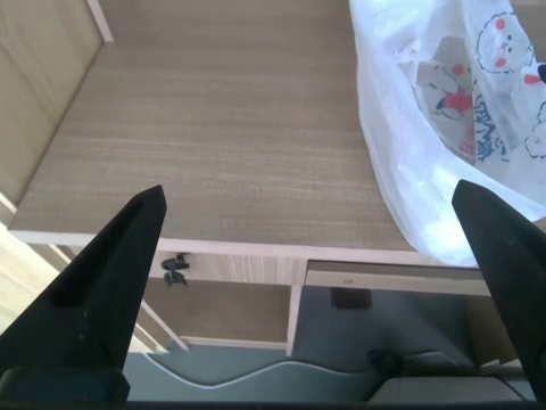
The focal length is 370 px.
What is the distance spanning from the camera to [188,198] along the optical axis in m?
0.405

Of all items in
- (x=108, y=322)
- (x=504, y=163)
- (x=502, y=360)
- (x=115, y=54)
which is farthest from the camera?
(x=502, y=360)

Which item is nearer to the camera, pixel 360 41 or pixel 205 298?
pixel 360 41

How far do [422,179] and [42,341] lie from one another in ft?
0.942

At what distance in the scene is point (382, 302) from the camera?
105.1 centimetres

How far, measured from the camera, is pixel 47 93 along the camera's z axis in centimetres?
44.7

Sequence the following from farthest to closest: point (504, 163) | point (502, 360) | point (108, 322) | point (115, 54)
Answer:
point (502, 360), point (115, 54), point (504, 163), point (108, 322)

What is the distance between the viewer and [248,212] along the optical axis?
396 millimetres

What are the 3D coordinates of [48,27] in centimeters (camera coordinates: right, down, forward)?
(-26.0, -20.4, 44.2)

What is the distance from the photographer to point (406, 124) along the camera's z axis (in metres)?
0.317

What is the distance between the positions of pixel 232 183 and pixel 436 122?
0.262 metres

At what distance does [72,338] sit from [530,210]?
30.4 centimetres

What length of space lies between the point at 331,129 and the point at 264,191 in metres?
0.124

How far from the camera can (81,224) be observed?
1.272ft

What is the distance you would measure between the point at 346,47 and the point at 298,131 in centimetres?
18.8

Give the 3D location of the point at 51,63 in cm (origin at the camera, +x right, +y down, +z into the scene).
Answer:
(-26.2, -16.7, 45.2)

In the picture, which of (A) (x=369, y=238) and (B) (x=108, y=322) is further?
(A) (x=369, y=238)

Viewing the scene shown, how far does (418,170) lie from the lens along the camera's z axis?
11.98 inches

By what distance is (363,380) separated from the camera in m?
0.938

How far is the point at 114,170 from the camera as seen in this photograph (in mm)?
427

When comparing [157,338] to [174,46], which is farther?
[157,338]

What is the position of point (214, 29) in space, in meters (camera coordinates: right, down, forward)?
(-0.090, -0.267, 0.584)

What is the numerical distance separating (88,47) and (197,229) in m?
0.330
